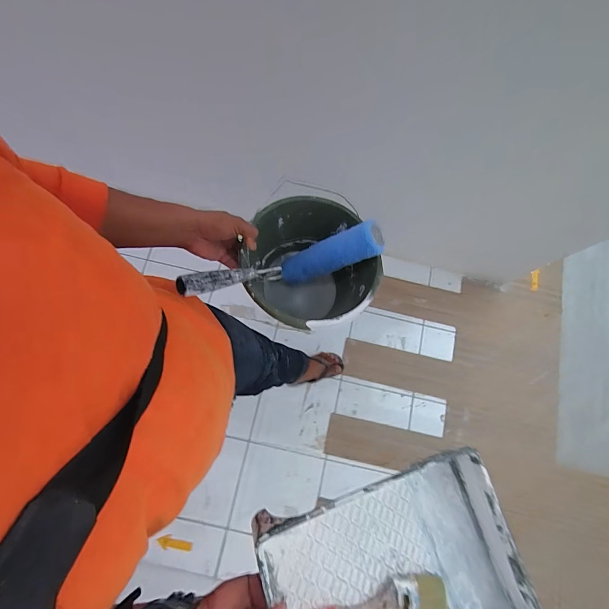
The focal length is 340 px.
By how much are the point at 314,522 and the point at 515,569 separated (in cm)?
31.1

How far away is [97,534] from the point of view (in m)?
0.205

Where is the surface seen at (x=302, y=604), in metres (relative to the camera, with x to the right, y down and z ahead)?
(-0.003, 0.409, 0.475)

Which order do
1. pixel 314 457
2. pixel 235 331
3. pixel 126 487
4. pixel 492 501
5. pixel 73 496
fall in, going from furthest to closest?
pixel 314 457 > pixel 235 331 > pixel 492 501 > pixel 126 487 > pixel 73 496

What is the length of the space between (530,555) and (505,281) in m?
1.022

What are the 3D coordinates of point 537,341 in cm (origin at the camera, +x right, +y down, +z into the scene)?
(96.5, 15.2, 140.0)

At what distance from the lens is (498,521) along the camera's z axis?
52.7 cm

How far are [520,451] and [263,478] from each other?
1.009 metres

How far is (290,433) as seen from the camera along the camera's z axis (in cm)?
131.2

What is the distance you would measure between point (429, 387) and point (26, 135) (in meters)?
1.390

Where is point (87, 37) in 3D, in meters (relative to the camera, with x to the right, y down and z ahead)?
(-0.164, -0.202, 0.246)

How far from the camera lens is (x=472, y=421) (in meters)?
1.353

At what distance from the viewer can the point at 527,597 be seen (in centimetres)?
51.2

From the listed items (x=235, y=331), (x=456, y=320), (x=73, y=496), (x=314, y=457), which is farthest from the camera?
(x=456, y=320)

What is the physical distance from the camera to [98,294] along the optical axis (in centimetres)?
22.3

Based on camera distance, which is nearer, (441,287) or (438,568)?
(438,568)

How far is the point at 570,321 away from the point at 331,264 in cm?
134.4

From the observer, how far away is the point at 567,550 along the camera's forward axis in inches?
48.76

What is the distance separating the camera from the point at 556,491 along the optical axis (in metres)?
1.288

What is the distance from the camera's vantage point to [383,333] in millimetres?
1401

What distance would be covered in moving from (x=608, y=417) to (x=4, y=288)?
1.866 metres

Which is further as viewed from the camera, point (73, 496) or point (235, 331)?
point (235, 331)
